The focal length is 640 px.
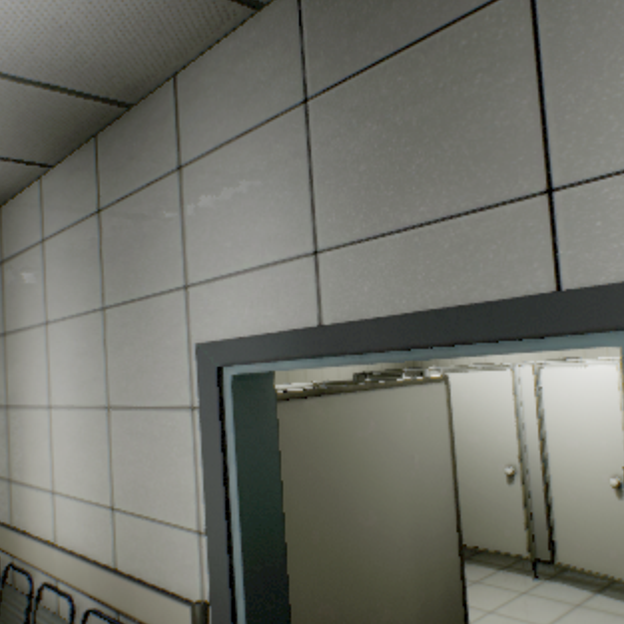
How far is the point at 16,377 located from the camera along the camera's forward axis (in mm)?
4316

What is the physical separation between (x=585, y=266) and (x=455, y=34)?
2.29 feet

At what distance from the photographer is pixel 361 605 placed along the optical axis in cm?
280

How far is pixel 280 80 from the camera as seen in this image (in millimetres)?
2158

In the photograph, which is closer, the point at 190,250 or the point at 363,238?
the point at 363,238

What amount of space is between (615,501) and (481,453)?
139cm

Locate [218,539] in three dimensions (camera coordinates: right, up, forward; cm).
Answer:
(-34, -85, 241)

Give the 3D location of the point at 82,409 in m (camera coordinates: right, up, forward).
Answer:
(-1.18, -0.52, 3.47)

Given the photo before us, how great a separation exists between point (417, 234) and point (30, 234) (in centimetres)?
313

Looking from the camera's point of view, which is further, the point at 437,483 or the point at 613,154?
the point at 437,483

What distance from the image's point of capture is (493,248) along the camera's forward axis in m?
1.50

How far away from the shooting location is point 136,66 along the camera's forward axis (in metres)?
2.59

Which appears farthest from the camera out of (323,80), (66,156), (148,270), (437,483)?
(66,156)

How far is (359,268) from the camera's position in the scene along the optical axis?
1.86 metres

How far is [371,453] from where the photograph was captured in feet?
9.63

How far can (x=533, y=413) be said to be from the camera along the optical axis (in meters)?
5.58

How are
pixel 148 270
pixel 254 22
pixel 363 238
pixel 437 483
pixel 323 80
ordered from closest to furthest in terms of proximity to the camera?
1. pixel 363 238
2. pixel 323 80
3. pixel 254 22
4. pixel 148 270
5. pixel 437 483

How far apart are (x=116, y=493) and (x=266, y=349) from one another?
57.0 inches

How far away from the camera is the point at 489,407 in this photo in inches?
235

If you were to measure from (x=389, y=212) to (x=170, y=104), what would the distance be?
1386 mm

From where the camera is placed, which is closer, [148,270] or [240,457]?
[240,457]

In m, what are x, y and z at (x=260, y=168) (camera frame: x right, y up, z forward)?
(-0.17, 0.50, 2.24)

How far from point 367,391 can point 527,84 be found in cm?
179
